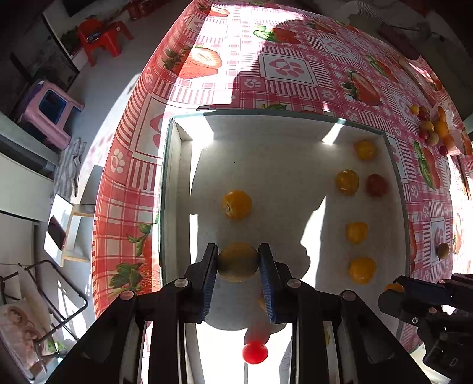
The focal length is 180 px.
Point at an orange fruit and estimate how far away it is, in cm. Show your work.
Position in the image: (236, 204)
Edges: (229, 191), (245, 217)
Span in pixels = sqrt((245 - 229)**2 + (217 - 191)**2) = 31 px
Actual span ~ 2.2 cm
Depth = focal length * actual span / span in pixels = 180 * 2.2 / 31 = 12.8 cm
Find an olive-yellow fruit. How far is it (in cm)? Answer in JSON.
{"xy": [238, 261], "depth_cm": 11.2}
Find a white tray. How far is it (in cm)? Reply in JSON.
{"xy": [295, 141], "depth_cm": 16.0}
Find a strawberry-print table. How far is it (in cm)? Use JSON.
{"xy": [295, 71], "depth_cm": 19.1}
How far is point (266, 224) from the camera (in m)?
0.143
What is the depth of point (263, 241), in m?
0.139
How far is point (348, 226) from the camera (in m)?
0.143
